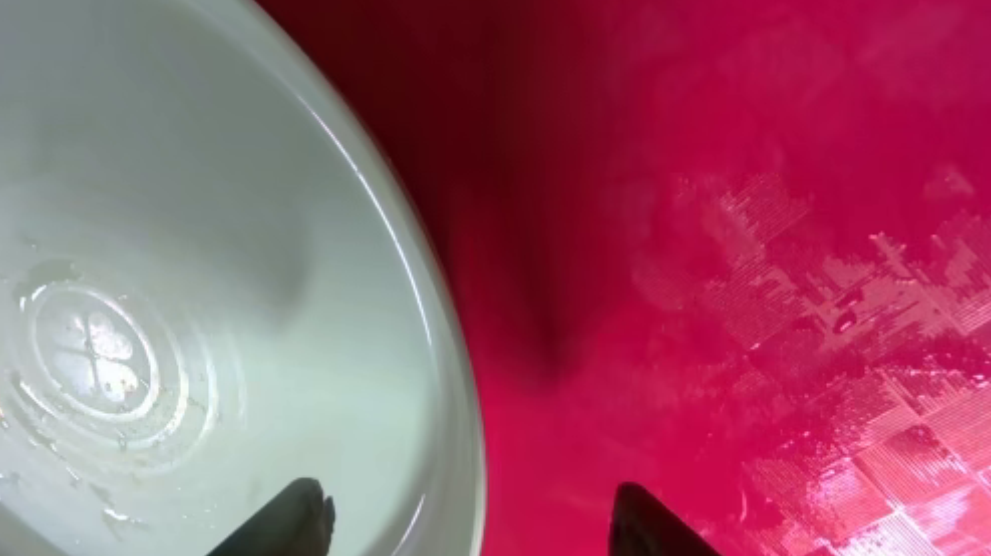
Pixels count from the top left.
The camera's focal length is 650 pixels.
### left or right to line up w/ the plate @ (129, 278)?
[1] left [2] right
[1] left

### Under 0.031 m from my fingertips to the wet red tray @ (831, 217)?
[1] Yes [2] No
[2] No

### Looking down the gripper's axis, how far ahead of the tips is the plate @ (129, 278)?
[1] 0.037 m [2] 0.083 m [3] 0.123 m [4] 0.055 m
[1] 0.037 m

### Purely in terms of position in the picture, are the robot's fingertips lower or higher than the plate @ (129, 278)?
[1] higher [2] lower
[2] lower

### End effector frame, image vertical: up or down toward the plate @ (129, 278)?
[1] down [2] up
[2] up

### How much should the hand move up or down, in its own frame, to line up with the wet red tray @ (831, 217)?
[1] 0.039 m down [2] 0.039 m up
[2] 0.039 m up

